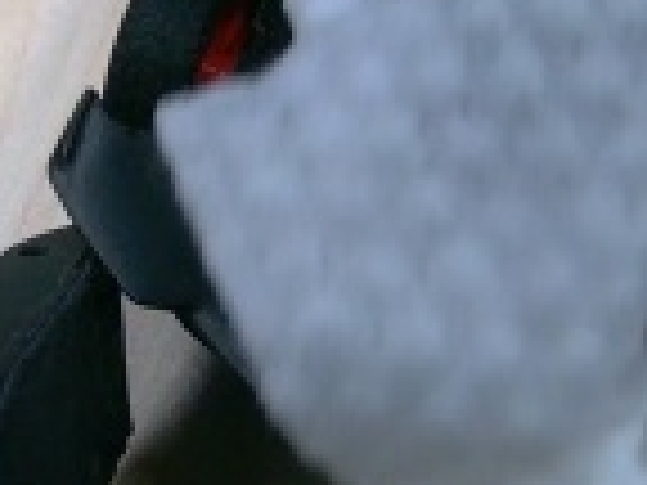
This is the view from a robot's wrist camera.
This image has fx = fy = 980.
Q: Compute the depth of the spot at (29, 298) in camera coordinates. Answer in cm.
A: The depth is 9 cm.
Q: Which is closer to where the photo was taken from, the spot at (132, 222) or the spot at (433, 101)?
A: That's the spot at (433, 101).
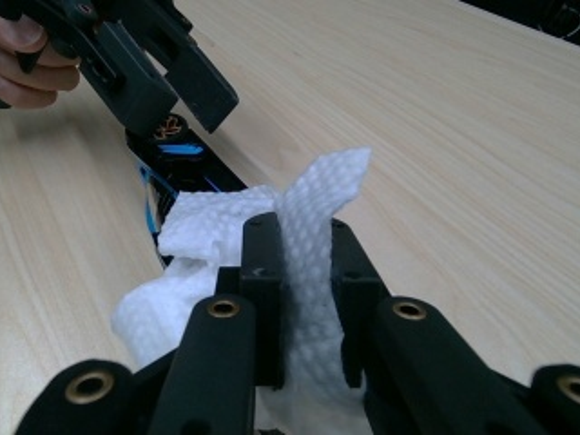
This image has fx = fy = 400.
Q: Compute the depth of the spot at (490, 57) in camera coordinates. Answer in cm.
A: The depth is 39 cm.
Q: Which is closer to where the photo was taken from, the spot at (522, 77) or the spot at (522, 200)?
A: That's the spot at (522, 200).
